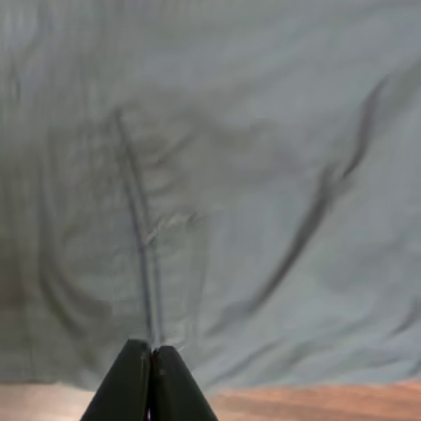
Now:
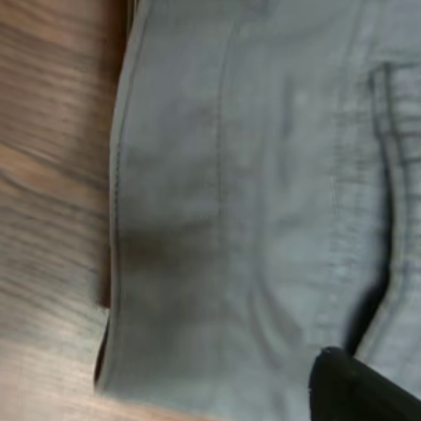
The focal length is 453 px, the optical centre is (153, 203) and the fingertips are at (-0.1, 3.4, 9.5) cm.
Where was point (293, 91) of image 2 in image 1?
[53, 142]
